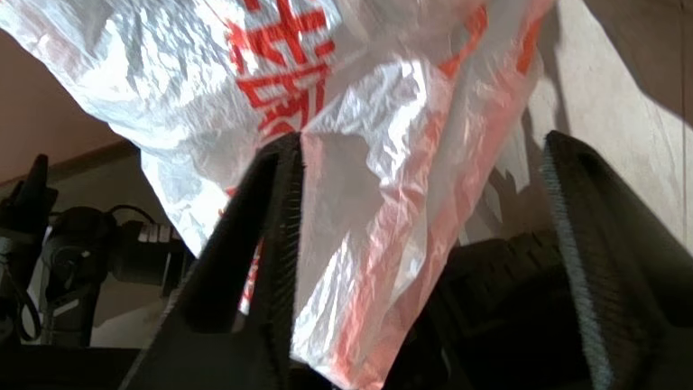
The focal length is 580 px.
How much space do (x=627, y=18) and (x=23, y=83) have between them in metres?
0.800

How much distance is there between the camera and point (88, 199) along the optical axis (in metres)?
0.915

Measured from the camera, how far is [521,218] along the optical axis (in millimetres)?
757

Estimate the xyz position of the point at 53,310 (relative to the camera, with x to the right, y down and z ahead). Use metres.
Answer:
(-0.383, 0.150, 0.787)

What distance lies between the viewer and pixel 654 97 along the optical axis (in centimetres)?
34.9

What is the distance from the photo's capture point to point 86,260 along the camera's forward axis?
76.0 centimetres

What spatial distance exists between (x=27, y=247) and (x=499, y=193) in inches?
24.38

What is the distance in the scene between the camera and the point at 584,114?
45.4 centimetres

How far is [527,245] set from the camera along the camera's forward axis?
54.3 cm

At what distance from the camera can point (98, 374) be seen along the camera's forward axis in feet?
1.796

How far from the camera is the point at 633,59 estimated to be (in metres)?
0.356

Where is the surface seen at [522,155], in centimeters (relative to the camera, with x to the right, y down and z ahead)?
(20.5, -4.6, 66.6)

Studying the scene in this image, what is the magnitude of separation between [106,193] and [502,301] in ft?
2.159

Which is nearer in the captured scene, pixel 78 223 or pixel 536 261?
pixel 536 261

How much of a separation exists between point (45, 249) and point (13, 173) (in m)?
0.196

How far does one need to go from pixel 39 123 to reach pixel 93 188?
0.397 feet

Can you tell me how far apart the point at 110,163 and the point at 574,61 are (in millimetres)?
716

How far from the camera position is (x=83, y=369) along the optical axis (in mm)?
547

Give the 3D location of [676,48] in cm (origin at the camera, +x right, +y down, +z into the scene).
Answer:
(18.4, -8.2, 31.3)
